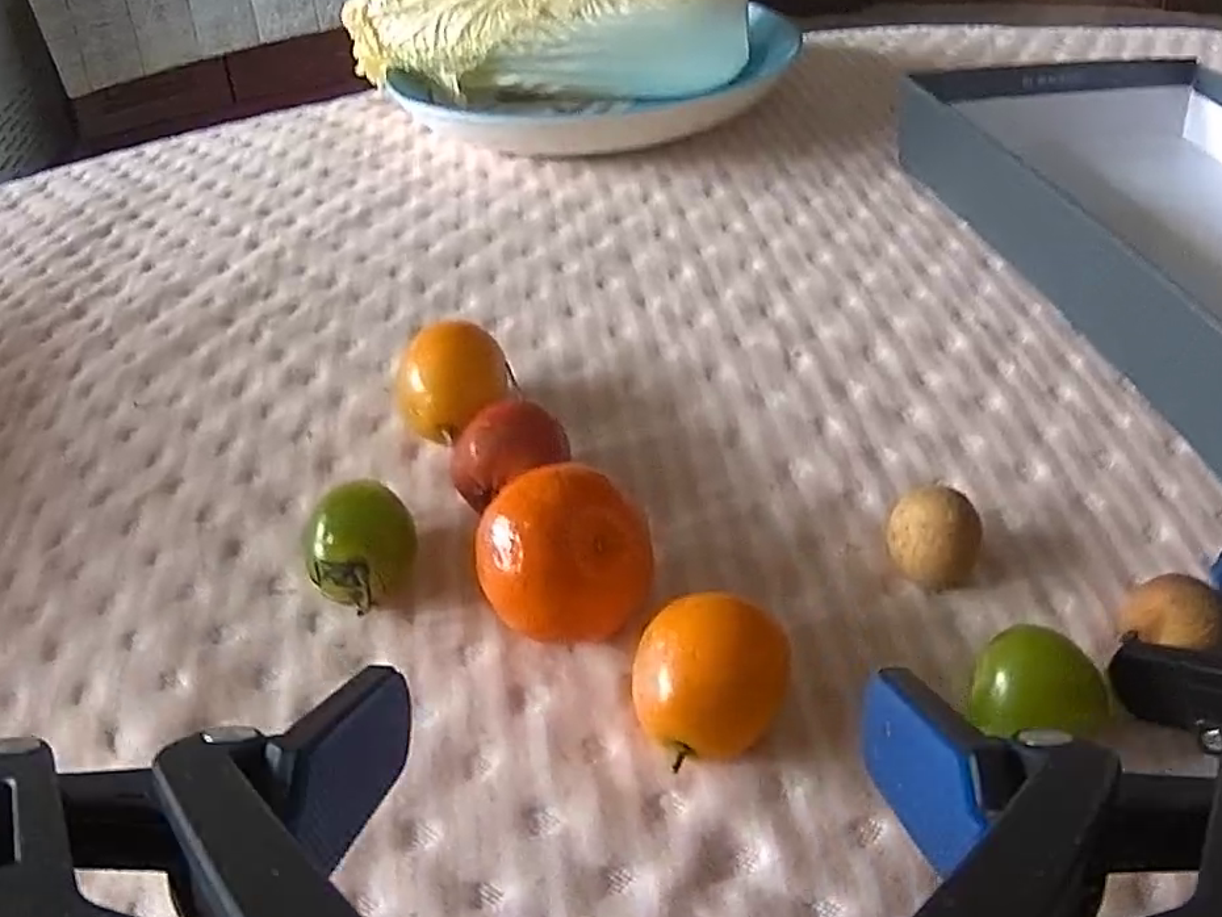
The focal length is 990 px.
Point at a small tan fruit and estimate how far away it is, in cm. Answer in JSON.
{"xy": [937, 531], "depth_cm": 21.5}
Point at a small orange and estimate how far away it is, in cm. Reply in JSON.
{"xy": [564, 561], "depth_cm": 20.2}
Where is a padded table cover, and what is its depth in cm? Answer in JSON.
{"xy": [24, 478], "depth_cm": 27.7}
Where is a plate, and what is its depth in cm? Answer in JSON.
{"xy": [520, 128], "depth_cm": 38.5}
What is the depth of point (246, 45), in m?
1.562
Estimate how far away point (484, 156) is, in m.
0.426
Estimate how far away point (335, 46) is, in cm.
159.6
